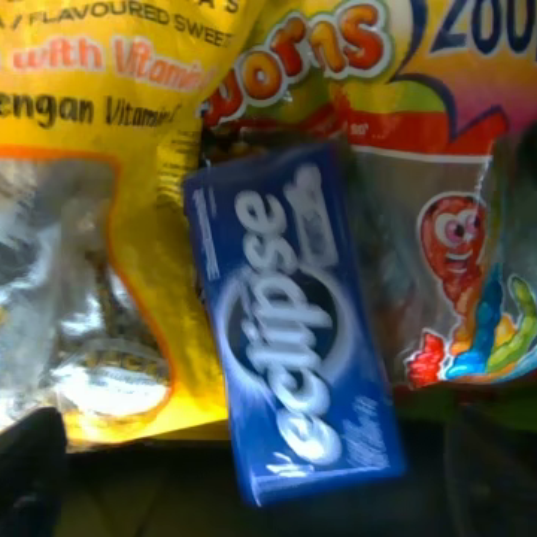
The z-distance from the camera to the blue chocolate bar at (313, 427) is 0.108 meters.
To fit around the blue chocolate bar at (313, 427), the fingers should spread 0.033 meters.
Lengthwise, the blue chocolate bar at (313, 427) comes in at around 0.076 meters.
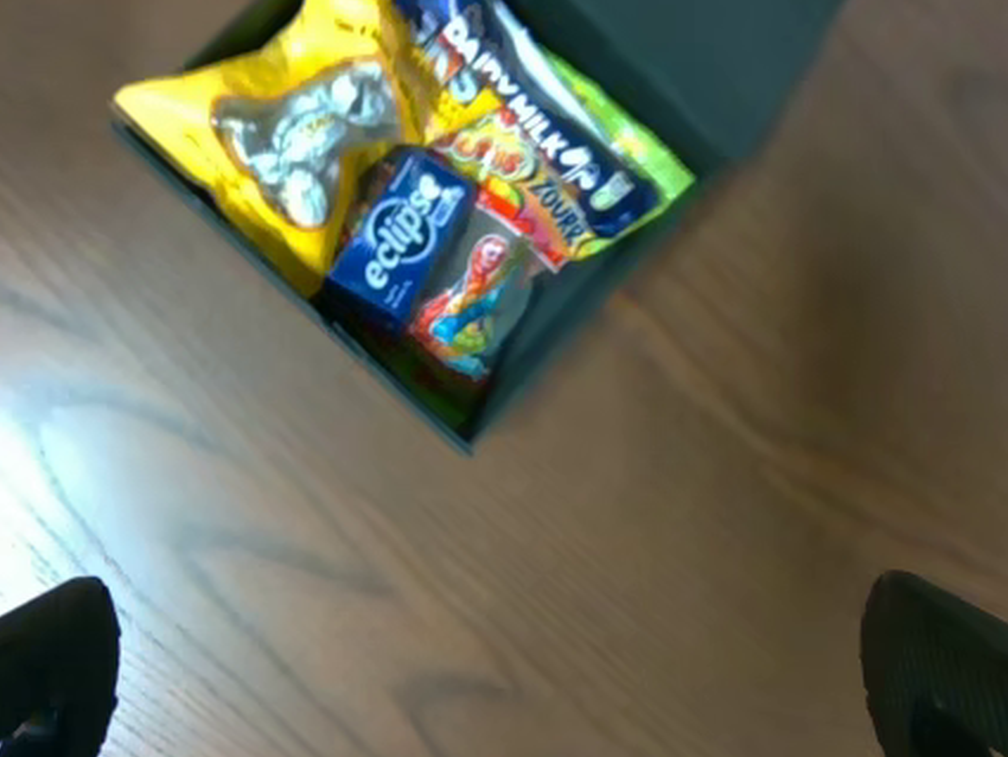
The z-distance from the camera to the box at (684, 13) is 0.364 meters.
To fit around the blue pack at (420, 193), the fingers should spread 0.039 meters.
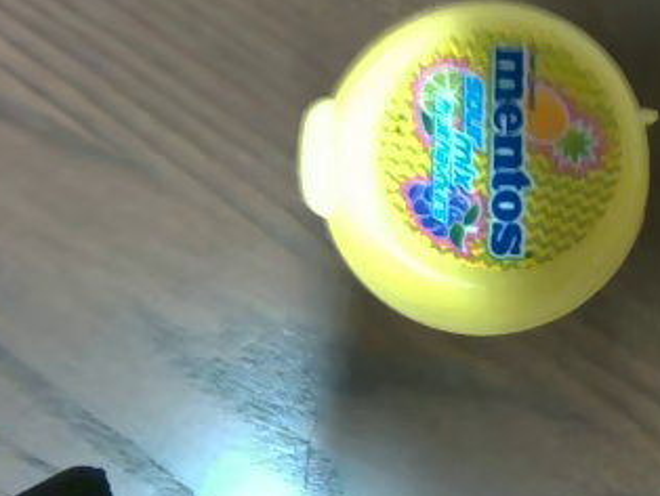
The z-distance from the camera to the small yellow mint tub at (476, 137) is 0.106 meters.
To fit around the small yellow mint tub at (476, 137), the fingers should spread 0.053 meters.
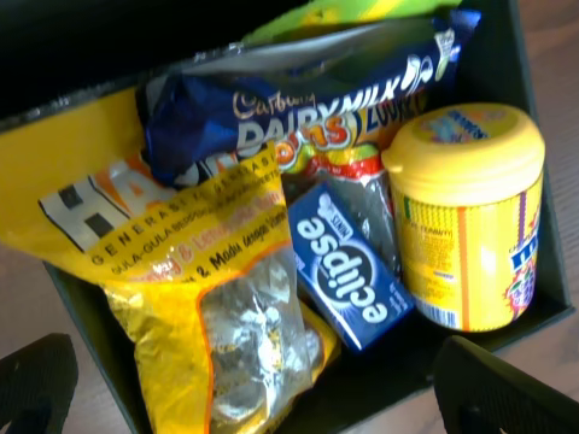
The z-distance from the camera to the container at (462, 158) is 0.141 meters.
